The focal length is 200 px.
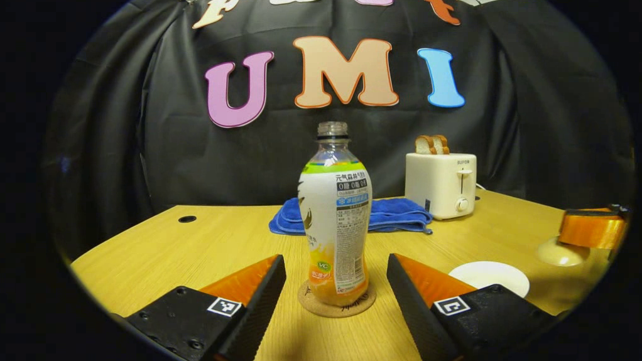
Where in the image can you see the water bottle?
[335,217]

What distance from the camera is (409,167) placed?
1.633 feet

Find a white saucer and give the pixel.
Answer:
(490, 274)

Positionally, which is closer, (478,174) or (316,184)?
(316,184)

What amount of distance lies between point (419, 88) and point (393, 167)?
14.04 inches

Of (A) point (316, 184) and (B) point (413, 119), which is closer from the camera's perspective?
(A) point (316, 184)

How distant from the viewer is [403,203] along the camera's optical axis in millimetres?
442

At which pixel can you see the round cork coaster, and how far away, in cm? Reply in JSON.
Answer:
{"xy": [337, 306], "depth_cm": 17.1}

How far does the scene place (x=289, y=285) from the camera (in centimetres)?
22.0

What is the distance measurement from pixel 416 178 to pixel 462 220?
0.165 metres

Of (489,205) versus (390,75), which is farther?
(390,75)

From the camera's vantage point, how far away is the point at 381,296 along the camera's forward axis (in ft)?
0.613

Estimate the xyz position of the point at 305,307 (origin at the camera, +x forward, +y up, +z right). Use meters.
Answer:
(0.173, -0.154, -0.020)

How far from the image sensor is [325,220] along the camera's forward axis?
5.62 inches

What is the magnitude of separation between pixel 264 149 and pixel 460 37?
1.094m

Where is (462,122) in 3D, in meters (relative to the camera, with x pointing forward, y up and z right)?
(0.601, 0.250, 0.540)

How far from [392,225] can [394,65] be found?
62.8 cm

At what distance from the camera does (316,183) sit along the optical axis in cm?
14.0

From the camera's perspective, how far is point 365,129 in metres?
0.612

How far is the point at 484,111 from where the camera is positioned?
565mm
